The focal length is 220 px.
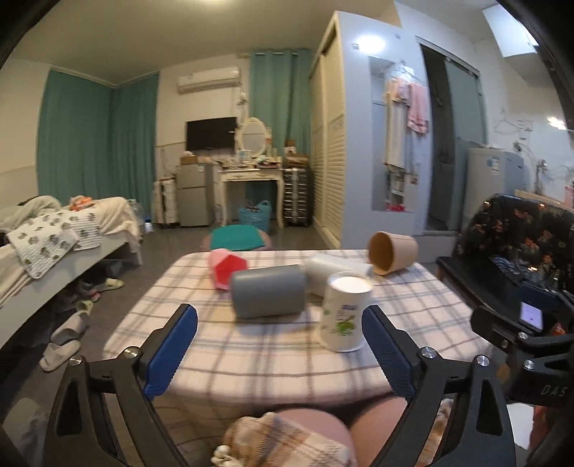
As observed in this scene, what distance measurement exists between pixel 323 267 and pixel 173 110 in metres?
3.33

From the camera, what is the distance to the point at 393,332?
78mm

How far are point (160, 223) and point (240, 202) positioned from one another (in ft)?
3.79

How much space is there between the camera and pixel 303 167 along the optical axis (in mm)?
2458

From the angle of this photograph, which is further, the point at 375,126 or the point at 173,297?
the point at 375,126

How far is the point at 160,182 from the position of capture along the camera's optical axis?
2.50m

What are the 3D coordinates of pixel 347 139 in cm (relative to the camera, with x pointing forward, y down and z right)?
(127.9, -69.5, 45.2)

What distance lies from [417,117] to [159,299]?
1.73 meters

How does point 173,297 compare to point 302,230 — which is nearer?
point 173,297

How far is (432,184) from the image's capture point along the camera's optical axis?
233.4 centimetres

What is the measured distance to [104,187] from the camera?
2601mm

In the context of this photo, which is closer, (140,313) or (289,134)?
(140,313)

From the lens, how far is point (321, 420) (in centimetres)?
16.9

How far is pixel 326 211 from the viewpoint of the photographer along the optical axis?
2048 millimetres

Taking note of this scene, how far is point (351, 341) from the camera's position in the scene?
234 millimetres

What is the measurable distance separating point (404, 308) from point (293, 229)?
89.20 inches

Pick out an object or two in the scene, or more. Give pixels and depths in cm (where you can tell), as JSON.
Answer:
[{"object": "red house-shaped block", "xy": [228, 268]}, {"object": "plaid-clothed table", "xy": [273, 345], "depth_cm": 25.6}]

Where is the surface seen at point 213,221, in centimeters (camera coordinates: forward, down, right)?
(288.6, -32.9, -88.3)
